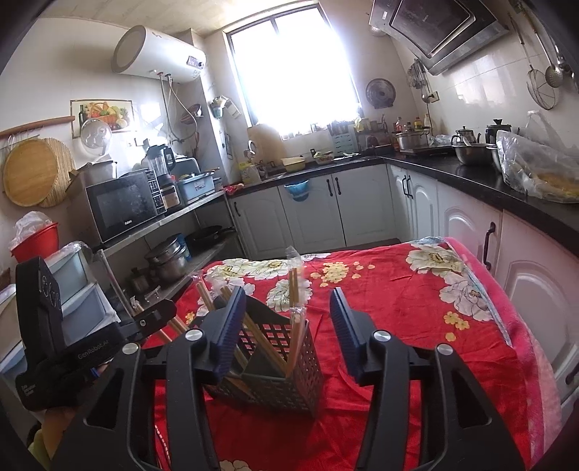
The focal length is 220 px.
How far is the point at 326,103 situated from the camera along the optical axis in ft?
6.143

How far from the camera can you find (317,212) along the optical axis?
5.412 ft

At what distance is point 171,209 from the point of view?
1.182 metres

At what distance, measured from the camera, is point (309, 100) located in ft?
6.223

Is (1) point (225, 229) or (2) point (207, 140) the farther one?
(2) point (207, 140)

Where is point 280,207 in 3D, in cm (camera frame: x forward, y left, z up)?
(169.6, 5.2, 23.4)

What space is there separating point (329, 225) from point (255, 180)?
0.799m

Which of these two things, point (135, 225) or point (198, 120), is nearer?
point (135, 225)

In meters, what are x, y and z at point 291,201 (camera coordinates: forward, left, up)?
(1.656, -0.031, 0.275)

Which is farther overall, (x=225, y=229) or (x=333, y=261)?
(x=225, y=229)

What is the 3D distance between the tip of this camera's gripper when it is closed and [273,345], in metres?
0.168

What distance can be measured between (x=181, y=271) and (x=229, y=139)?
152.2 centimetres

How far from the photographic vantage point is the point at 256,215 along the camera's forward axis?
1.763m

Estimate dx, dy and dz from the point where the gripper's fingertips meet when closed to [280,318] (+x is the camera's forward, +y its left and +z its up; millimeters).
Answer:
(115, 9, -56)

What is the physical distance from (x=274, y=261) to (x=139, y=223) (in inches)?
29.82

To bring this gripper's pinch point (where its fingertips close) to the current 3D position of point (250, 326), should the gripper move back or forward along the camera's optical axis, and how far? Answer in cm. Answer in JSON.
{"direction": "forward", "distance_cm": 11.4}

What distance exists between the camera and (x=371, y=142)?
173.3 cm

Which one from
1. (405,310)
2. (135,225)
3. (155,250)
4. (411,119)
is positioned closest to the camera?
(405,310)

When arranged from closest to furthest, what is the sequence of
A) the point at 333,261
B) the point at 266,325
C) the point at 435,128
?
the point at 266,325
the point at 333,261
the point at 435,128

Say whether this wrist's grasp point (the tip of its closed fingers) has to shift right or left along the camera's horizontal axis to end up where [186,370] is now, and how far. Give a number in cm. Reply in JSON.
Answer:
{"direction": "left", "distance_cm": 3.5}

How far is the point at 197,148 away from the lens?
73.15 inches

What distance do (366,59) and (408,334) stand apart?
2308 mm

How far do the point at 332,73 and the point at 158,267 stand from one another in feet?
7.356

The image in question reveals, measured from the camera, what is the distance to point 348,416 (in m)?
0.193

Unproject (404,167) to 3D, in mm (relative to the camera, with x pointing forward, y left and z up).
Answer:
(990, -602, 366)

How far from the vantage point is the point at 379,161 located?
1410 mm

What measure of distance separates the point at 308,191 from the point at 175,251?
97.9cm
